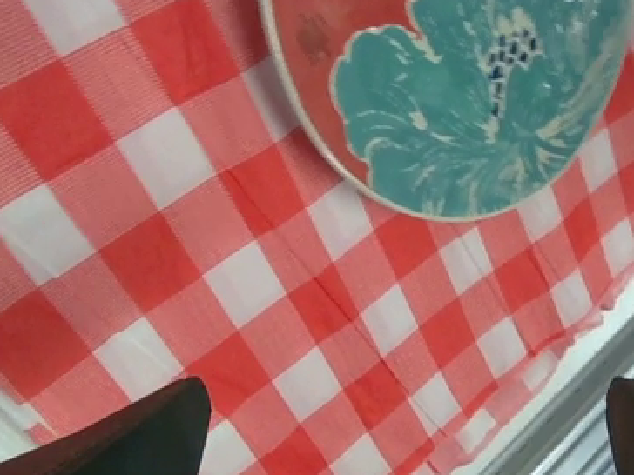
- Let me know whether the plate located at <451, 44> is farther from the camera than 14cm.
- Yes
- In the actual world, point <26, 427> is how far from the plate located at <451, 44>, in centimeters? Round it.
- Approx. 25cm
- If you stretched a string from point <330, 234> straight to point <357, 155>, how long would it be, in centimeters? Round it.
- Approx. 4cm
- Is it more than 49cm from the camera to point <94, 199>?
- No
- depth of point <330, 234>
In centimeters, please. Round it.
- Approx. 33cm
- Depth to point <26, 427>, please. In centimeters, please. Round it.
- Approx. 28cm
- Which of the two, point <451, 307> or point <131, 235>, is further from the camera?
- Point <451, 307>
